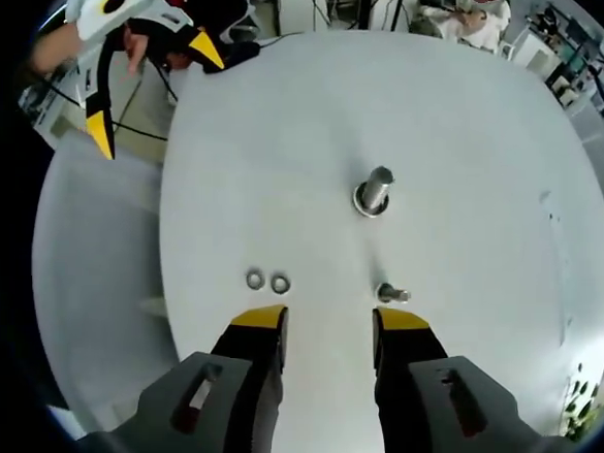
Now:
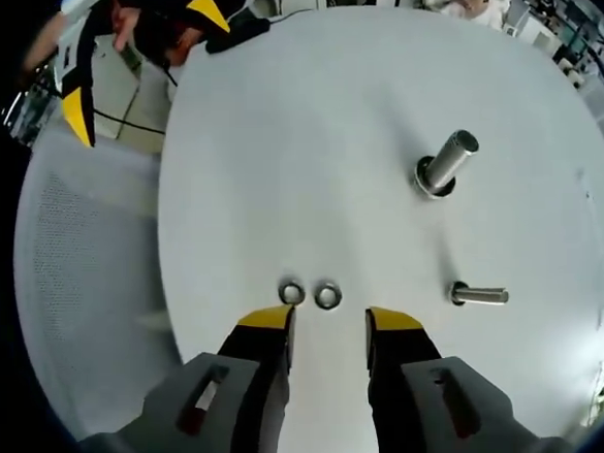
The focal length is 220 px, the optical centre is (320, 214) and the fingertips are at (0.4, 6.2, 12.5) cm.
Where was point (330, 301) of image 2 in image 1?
[282, 288]
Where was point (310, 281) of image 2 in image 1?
[268, 271]
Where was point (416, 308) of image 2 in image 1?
[350, 302]
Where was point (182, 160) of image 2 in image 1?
[181, 172]
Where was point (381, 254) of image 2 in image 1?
[323, 257]
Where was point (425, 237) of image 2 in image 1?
[360, 247]
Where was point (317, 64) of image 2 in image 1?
[295, 94]
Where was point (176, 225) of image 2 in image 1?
[174, 226]
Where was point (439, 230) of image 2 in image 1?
[371, 242]
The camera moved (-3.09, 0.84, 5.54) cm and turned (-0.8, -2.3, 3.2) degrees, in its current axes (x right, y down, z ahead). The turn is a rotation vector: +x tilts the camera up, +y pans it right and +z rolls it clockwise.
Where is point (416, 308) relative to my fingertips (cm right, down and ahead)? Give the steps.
Same point in image 1: (350, 302)
Lens distortion: too large to triangulate
Depth by eye ≈ 13.8 cm
Right of the camera ≈ 7.0 cm
Down from the camera ≈ 6.8 cm
Offset = (right, down, depth) - fingertips = (7.0, 6.8, 13.8) - (0.4, 6.2, 12.5) = (6.6, 0.6, 1.3) cm
Would the fingertips close on that exact spot? no
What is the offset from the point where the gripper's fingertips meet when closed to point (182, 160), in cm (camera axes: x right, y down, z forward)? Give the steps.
Same point in image 1: (181, 172)
Lens distortion: too large to triangulate
Depth by eye ≈ 18.9 cm
Right of the camera ≈ -14.2 cm
Down from the camera ≈ -5.5 cm
Offset = (right, down, depth) - fingertips = (-14.2, -5.5, 18.9) - (0.4, 6.2, 12.5) = (-14.6, -11.7, 6.4) cm
Would the fingertips close on that exact spot? no
